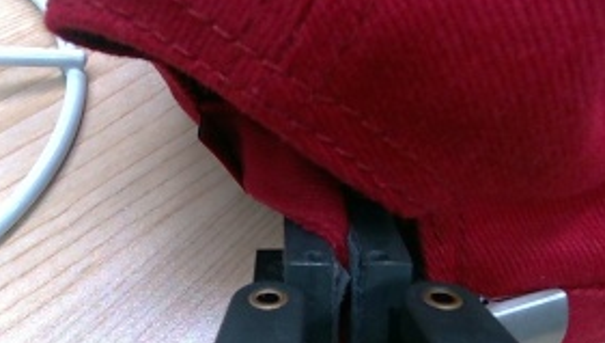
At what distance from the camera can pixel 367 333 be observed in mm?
78

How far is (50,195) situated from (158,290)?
0.042 meters

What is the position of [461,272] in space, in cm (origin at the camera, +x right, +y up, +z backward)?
(2.8, -1.8, -8.3)

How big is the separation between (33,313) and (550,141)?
11.8 centimetres

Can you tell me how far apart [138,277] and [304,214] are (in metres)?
0.057

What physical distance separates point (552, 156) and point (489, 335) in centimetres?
3.4

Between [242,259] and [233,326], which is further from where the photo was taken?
[242,259]

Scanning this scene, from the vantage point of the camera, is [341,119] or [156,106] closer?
[341,119]

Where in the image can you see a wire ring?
[41,167]

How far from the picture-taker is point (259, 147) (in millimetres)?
86

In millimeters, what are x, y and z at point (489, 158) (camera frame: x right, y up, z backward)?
(32, 2, -81)

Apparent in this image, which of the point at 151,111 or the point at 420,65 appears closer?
the point at 420,65

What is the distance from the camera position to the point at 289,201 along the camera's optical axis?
0.084 meters

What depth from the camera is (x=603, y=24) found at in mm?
69

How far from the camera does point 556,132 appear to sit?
77 millimetres

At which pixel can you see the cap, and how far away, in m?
(472,70), 0.072 m

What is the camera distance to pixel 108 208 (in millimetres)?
126

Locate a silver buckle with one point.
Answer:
(537, 318)

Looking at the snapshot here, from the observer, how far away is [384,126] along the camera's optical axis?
80 mm

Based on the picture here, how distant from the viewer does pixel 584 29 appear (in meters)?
0.069
